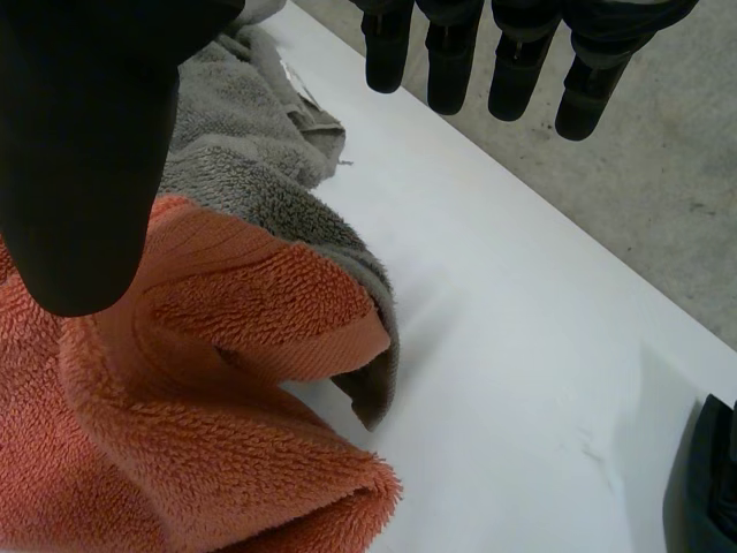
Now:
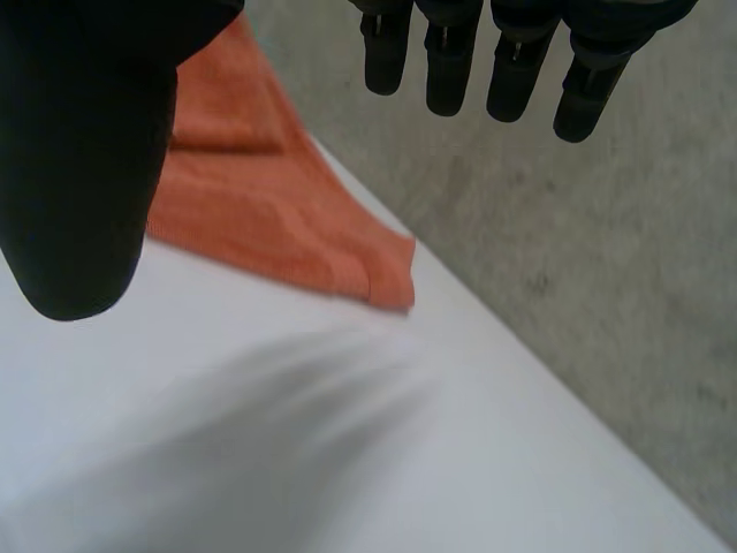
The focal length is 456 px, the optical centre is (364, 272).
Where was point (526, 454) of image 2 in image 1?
[539, 278]
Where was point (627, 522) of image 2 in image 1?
[624, 319]
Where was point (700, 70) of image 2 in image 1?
out of view
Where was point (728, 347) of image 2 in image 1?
[719, 162]
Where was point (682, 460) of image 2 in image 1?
[675, 268]
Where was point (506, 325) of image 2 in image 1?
[514, 174]
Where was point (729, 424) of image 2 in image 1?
[716, 231]
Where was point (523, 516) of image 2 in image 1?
[539, 322]
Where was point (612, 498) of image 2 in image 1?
[612, 304]
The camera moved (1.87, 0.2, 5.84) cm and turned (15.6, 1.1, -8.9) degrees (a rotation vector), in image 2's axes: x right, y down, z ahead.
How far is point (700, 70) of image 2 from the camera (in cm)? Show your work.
Same point in image 1: out of view, so can't triangulate
Depth by eye ≈ 47.4 cm
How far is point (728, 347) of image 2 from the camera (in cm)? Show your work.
Same point in image 1: (719, 162)
Lens distortion: small
Corrected for the turn = (719, 162) rotated by (-15.6, -1.1, 8.9) degrees = (704, 342)
Disparity in x = 704 - 728 = -24 px
Pixels from centre = 704 - 364 = 340 px
Depth = (focal length × move right - pixels from centre × move ahead) / disparity = (456 × 1.87 - 340 × 5.84) / (-24) = (852.72 - 1985.6) / (-24) = -1132.88 / (-24) = 47.2 cm
